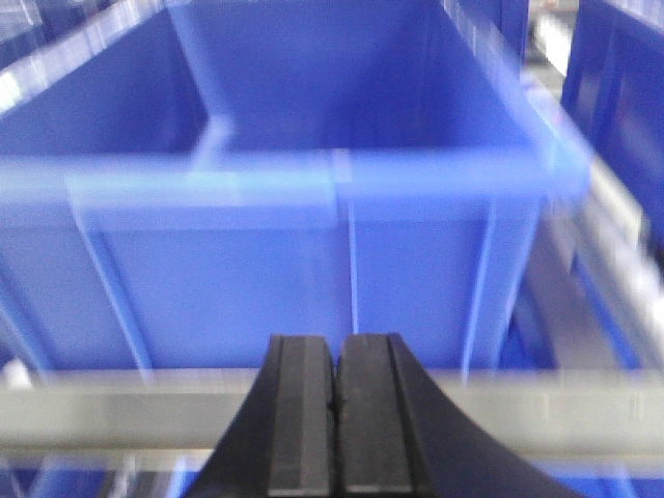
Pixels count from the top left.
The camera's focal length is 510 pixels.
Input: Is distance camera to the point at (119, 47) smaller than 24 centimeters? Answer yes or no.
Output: No.
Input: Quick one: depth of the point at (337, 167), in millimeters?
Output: 244 millimeters.
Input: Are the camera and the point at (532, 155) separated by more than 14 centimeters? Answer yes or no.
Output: Yes.
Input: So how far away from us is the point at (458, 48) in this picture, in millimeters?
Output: 460 millimeters.
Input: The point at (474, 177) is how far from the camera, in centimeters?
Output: 23.2 centimeters.
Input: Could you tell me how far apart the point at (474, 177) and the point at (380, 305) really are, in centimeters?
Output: 9.9 centimeters.
